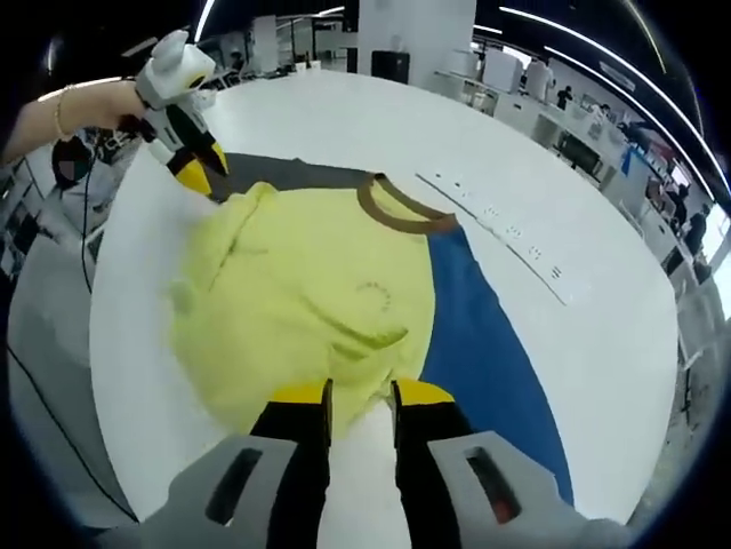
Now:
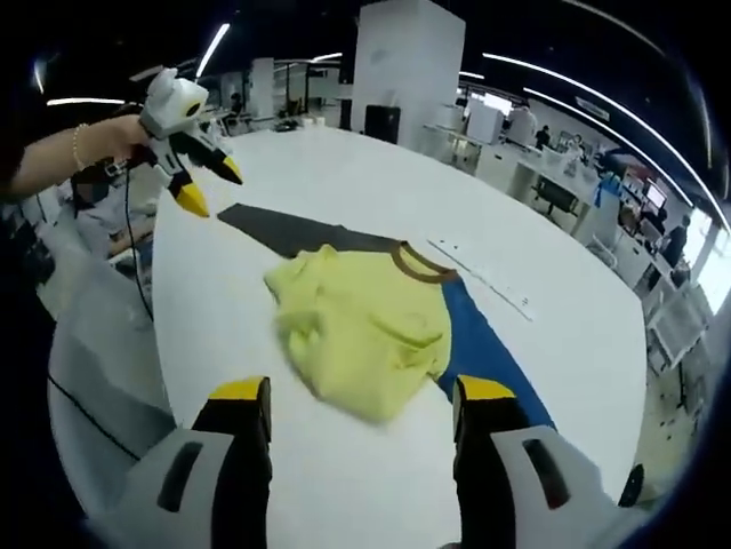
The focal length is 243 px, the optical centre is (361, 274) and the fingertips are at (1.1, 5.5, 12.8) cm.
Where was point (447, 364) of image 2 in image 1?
[420, 371]
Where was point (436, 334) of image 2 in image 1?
[400, 328]
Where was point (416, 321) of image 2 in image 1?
[373, 300]
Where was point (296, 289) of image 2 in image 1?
[208, 247]
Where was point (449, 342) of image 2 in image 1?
[427, 336]
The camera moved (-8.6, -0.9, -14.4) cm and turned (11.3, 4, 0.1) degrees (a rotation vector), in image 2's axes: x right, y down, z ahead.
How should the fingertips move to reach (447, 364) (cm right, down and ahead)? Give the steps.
Match in image 1: (420, 371)
Lens distortion: small
Without the rotation = (420, 371) rotated by (-11.3, -4, -0.1) degrees = (408, 430)
Disparity in y = 430 - 364 = 66 px
Pixels from centre = 430 - 274 = 156 px
Depth = (focal length × move down - pixels from centre × move ahead) / disparity = (243 × (-0.9) - 156 × (-14.4)) / 66 = (-218.7 - (-2246.4)) / 66 = 2027.7 / 66 = 30.7 cm
Right of the camera ≈ 11.9 cm
Down from the camera ≈ 12.6 cm
Offset = (right, down, depth) - fingertips = (11.9, 12.6, 30.7) - (1.1, 5.5, 12.8) = (10.8, 7.1, 17.9) cm
Between the fingers? no
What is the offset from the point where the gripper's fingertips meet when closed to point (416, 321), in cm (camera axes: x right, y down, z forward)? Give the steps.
Match in image 1: (373, 300)
Lens distortion: small
Without the rotation = (373, 300) rotated by (-11.3, -4, -0.1) degrees = (356, 350)
Disparity in x = 356 - 416 = -60 px
Pixels from centre = 356 - 361 = -5 px
Depth = (focal length × move right - pixels from centre × move ahead) / disparity = (243 × (-8.6) - (-5) × (-14.4)) / (-60) = (-2089.8 - 72) / (-60) = -2161.8 / (-60) = 36.0 cm
Right of the camera ≈ 8.3 cm
Down from the camera ≈ 7.3 cm
Offset = (right, down, depth) - fingertips = (8.3, 7.3, 36.0) - (1.1, 5.5, 12.8) = (7.2, 1.8, 23.2) cm
Between the fingers? no
